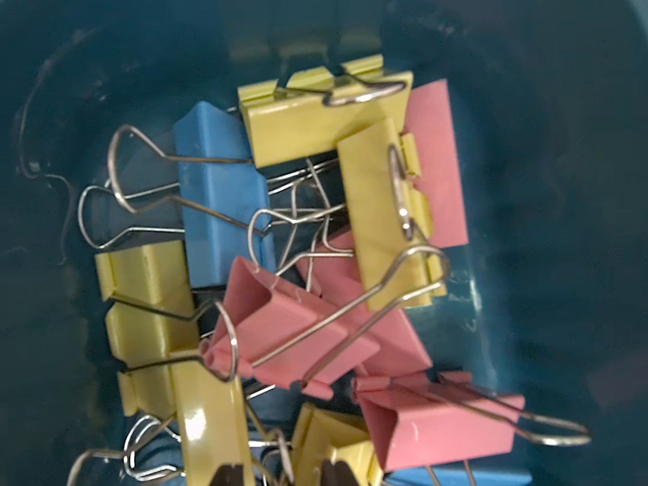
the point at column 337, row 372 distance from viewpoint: 117 mm.
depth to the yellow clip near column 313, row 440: 122 mm.
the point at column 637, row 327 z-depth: 108 mm.
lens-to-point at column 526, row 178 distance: 125 mm.
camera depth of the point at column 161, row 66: 104 mm.
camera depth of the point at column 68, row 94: 93 mm.
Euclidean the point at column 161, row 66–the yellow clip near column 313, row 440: 111 mm.
